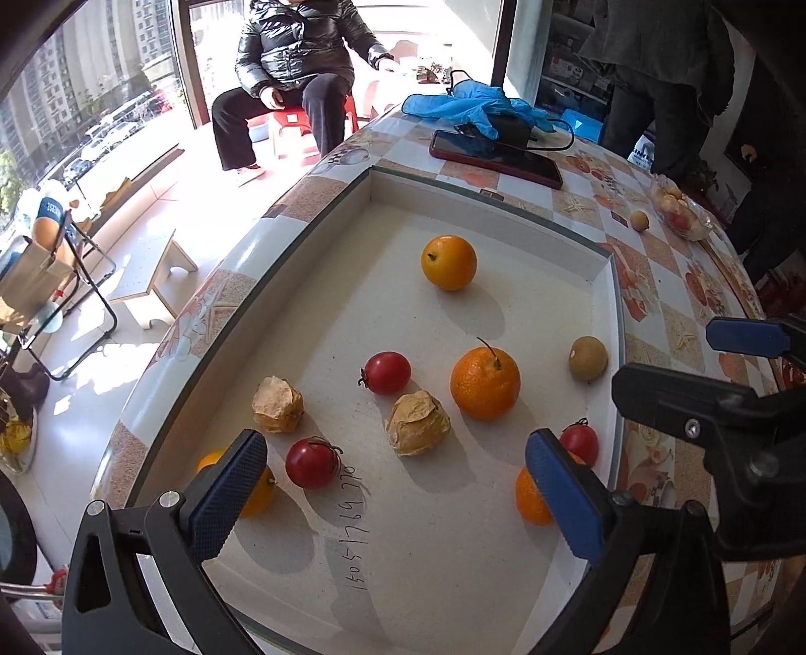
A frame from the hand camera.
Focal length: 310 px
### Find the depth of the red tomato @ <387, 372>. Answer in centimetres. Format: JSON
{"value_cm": 14.9}

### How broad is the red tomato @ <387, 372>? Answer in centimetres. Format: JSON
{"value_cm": 2.2}

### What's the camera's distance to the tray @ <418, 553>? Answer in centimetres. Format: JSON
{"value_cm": 12.1}

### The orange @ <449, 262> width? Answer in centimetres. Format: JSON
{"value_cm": 3.4}

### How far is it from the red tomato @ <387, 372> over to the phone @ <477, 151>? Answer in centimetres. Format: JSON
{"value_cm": 30.4}

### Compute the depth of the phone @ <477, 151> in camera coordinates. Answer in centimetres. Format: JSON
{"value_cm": 30.6}

